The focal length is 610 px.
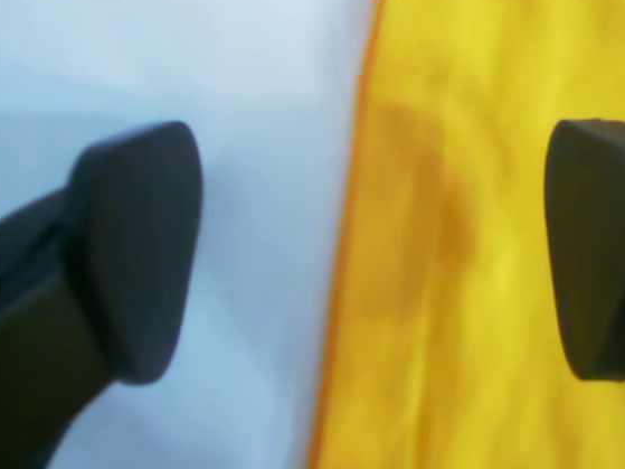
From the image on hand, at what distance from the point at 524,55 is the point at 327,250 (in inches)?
2.75

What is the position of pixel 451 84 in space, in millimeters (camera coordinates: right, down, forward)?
(33, -35, 138)

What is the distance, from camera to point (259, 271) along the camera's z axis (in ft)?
0.429

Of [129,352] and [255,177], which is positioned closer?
[129,352]

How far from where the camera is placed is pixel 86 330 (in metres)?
0.085

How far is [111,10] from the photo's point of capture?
0.131 metres

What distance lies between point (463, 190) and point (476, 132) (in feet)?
0.048

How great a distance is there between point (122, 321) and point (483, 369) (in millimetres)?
82

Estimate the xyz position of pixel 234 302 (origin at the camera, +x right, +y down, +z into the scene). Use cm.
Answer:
(-1.6, 1.4, 13.0)

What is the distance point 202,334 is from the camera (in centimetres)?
13.0

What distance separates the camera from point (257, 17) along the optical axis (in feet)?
0.435

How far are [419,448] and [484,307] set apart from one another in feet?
0.111

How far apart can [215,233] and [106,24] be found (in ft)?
0.161

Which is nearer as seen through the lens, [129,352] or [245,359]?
[129,352]

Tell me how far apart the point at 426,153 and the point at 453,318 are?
0.038 m

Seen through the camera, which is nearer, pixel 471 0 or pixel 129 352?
pixel 129 352

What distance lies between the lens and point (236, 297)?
0.130 metres

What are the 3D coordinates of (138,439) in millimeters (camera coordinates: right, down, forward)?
(-34, 40, 128)

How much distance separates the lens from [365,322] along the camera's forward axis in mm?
132

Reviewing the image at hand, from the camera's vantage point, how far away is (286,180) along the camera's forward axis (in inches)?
5.19

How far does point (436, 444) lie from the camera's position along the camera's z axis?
13.3 centimetres
